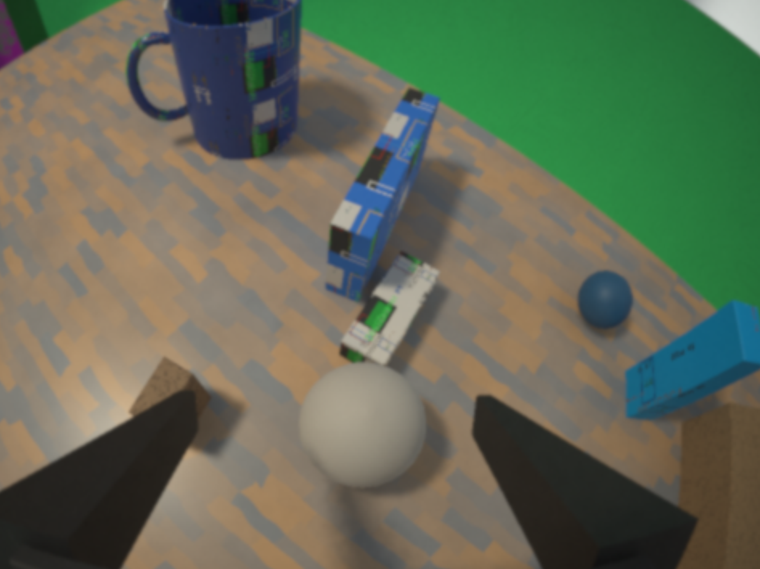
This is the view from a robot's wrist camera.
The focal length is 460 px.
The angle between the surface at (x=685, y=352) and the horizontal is 90°.
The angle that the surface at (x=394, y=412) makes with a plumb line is 69°.
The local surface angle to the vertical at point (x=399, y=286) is 90°.
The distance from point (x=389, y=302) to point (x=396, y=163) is 8.4 cm.
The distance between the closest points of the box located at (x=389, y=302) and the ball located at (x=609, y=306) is 10.8 cm.
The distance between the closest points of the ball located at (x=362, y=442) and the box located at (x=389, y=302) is 0.6 cm.
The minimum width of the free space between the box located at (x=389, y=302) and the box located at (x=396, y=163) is 0.8 cm.
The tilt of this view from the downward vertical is 30°.
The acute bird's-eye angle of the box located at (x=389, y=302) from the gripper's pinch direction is 59°.
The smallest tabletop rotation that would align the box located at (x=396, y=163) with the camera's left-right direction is 69°.
